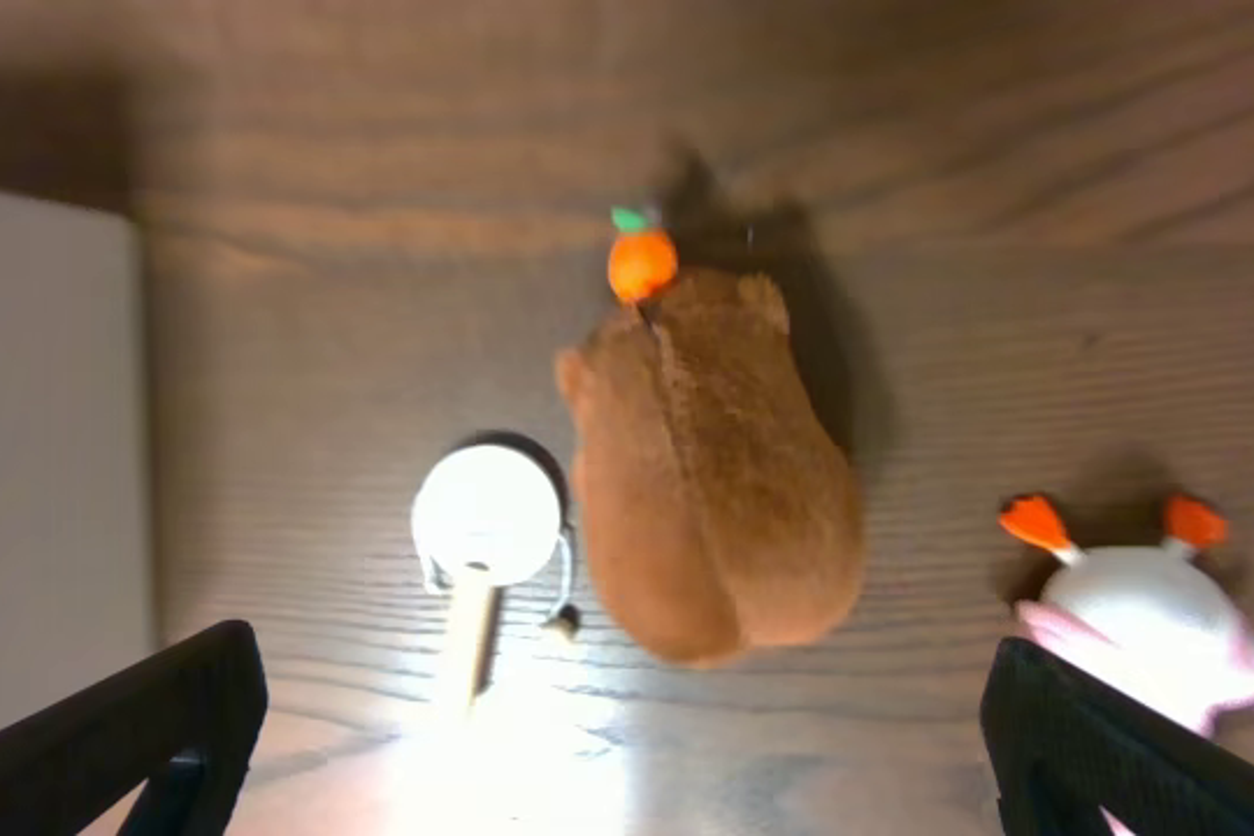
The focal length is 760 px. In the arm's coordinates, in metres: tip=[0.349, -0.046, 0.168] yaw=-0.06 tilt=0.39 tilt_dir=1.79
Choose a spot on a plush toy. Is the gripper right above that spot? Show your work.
Plush toy: at (714, 484)
Spot straight below the gripper: (663, 527)
Error right in the picture: about 0.012 m
Error up in the picture: about 0.011 m
Picture right, in the arm's axes = (cos(yaw), sin(yaw)) = (cos(-0.06), sin(-0.06)) = (0.998, -0.060)
Picture up, in the arm's axes = (-sin(yaw), cos(yaw)) = (0.060, 0.998)
Move = error right * picture right + error up * picture up = 0.012 * (0.998, -0.060) + 0.011 * (0.060, 0.998) = (0.013, 0.010) m
New position = tip + move = (0.349, -0.046) + (0.013, 0.010) = (0.362, -0.036) m
Length of the move = sqrt(0.013^2 + 0.010^2) = 0.016 m
Lined up (within 0.02 m)? 0.016 < 0.02, so yes
